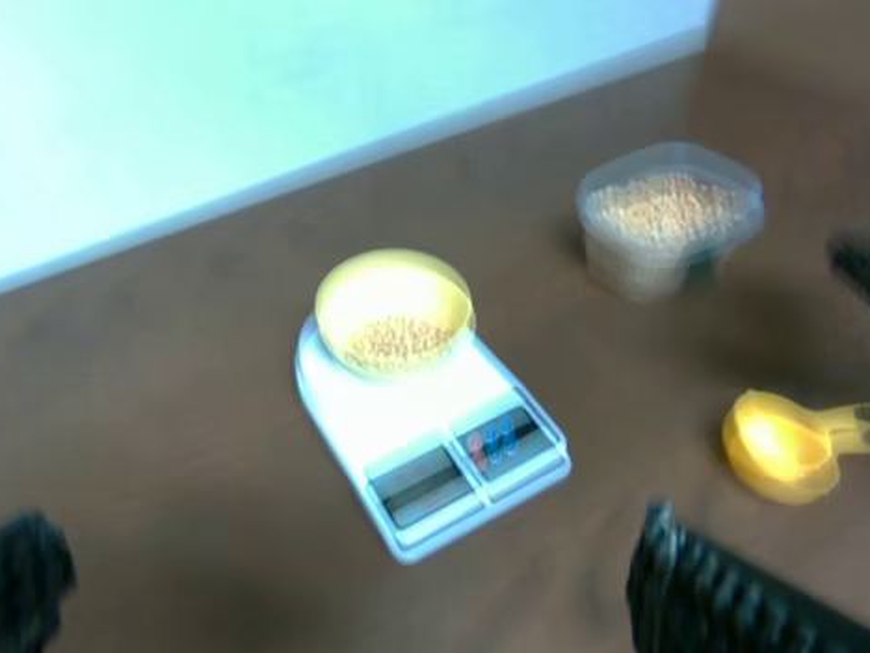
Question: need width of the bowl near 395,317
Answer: To fit around the bowl near 395,317, the fingers should spread 11.8 centimetres.

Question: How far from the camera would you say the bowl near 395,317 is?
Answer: The z-distance from the camera to the bowl near 395,317 is 49.2 centimetres.

